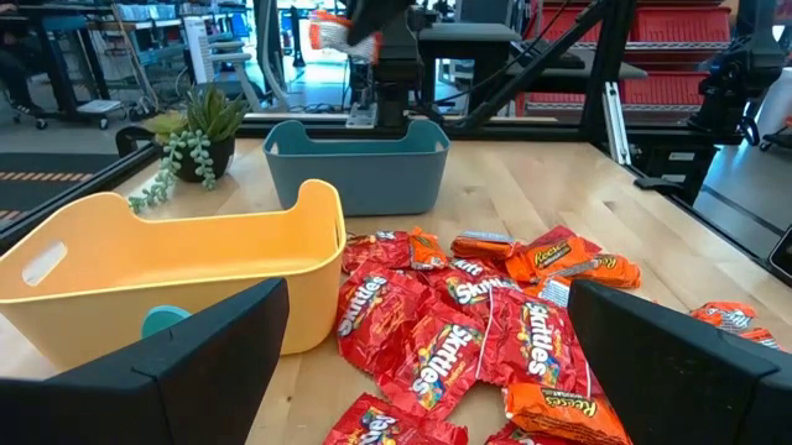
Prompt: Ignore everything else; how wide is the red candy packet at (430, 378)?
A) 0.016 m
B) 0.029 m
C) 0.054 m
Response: C

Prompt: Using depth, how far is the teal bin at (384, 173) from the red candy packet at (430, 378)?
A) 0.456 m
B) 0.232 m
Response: B

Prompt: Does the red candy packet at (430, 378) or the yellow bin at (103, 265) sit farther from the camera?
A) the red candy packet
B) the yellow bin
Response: B

